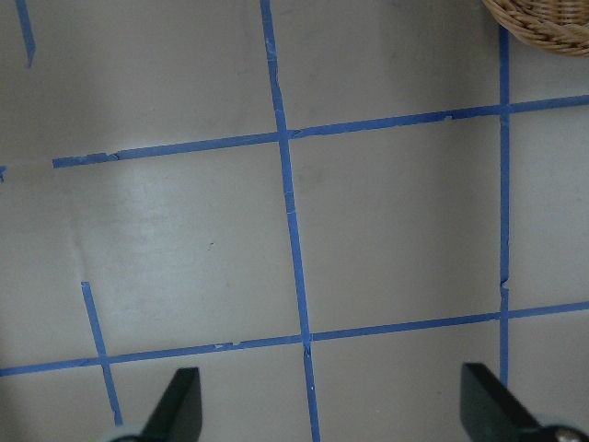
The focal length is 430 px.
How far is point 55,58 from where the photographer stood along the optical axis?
43.2 cm

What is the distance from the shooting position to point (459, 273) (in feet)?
1.616

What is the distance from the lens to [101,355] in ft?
1.680

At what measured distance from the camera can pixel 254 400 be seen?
1.735ft

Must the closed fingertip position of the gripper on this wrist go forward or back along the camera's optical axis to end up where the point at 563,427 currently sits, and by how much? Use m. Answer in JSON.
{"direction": "back", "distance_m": 0.057}

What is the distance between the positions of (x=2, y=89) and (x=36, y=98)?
0.117ft

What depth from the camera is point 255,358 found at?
0.515 m

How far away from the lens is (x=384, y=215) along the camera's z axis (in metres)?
0.475

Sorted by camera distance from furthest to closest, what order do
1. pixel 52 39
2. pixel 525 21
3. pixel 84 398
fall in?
pixel 84 398, pixel 52 39, pixel 525 21

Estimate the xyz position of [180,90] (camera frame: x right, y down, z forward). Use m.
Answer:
(-0.119, -0.134, 0.441)

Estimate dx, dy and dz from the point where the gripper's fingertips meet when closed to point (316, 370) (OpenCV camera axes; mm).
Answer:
(12, 124, 360)

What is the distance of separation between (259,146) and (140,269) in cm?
19.4

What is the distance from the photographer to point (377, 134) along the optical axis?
45.4 centimetres

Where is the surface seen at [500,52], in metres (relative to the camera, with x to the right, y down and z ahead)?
(0.208, -0.173, 0.436)

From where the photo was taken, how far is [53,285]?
0.491 m

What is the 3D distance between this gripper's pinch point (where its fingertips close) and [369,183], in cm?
32.8

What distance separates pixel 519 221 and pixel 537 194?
3.5 centimetres

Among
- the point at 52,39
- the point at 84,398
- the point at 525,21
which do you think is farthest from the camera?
the point at 84,398

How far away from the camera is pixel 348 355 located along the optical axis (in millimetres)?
516

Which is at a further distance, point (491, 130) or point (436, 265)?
point (436, 265)

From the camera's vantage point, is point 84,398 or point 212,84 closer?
point 212,84

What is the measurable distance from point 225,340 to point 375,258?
7.94 inches

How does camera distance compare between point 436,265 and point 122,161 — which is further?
point 436,265

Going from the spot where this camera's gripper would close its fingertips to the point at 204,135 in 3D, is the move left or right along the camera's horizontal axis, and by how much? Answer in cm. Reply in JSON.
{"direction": "left", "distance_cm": 10.8}

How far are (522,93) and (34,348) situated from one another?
62.2 cm

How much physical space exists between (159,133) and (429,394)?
443 mm

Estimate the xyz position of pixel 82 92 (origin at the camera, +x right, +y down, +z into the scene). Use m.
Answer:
(-0.221, -0.132, 0.440)
